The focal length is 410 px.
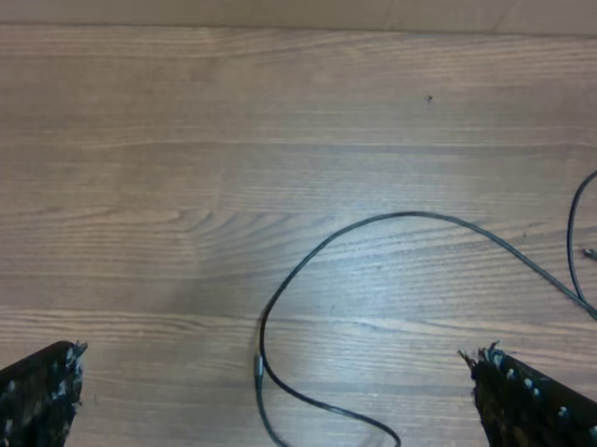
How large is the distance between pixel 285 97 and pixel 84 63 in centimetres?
27.2

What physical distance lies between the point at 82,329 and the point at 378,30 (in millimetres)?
530

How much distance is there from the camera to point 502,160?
1.698 ft

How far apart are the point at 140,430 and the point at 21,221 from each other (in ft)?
0.937

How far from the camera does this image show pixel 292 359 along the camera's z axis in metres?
0.460

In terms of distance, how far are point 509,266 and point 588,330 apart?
11.2 cm

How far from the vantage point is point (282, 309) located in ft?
1.546

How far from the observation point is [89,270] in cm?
47.4

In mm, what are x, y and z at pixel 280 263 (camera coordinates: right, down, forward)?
(-21, 47, 482)

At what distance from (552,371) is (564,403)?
19.08 inches

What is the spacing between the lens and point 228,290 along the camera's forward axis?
1.554 ft

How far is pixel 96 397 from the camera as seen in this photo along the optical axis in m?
0.445

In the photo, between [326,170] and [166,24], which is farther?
[166,24]

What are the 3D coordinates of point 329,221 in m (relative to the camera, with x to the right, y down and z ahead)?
(0.037, -0.002, 0.495)

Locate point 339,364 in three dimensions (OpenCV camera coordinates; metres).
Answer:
(0.046, 0.159, 0.461)

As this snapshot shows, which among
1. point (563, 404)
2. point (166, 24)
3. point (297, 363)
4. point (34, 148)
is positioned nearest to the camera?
point (563, 404)

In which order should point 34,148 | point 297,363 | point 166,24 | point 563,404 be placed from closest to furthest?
point 563,404 < point 297,363 < point 34,148 < point 166,24

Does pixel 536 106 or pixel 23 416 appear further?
pixel 536 106

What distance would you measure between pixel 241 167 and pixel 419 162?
220 millimetres

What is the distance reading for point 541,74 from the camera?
0.544m

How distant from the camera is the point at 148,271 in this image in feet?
1.560

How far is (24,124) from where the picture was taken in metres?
0.510

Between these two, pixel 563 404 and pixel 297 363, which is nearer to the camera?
pixel 563 404
